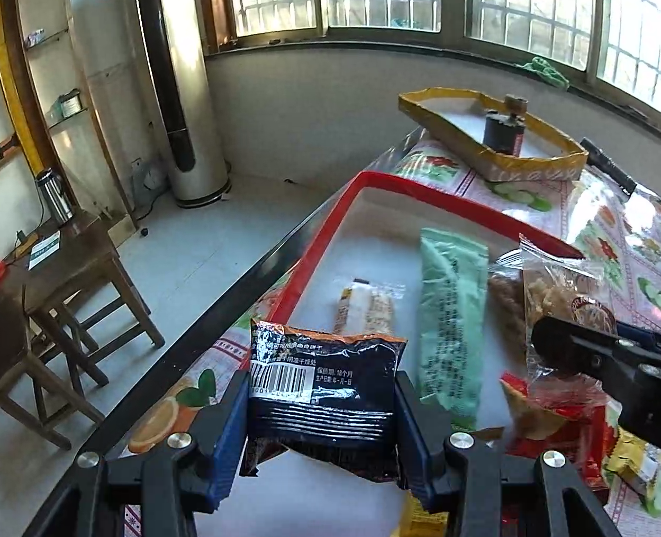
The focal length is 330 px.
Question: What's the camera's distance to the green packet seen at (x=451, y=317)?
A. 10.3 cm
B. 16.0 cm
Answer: B

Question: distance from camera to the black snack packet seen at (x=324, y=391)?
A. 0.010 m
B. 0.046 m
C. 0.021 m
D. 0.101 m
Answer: D

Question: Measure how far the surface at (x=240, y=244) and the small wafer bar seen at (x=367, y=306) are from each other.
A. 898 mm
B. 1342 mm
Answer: B

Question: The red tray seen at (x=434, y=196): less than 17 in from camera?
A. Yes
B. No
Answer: A

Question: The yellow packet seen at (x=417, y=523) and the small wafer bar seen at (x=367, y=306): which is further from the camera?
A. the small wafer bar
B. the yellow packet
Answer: A

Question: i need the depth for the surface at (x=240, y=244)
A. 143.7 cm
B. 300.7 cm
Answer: A

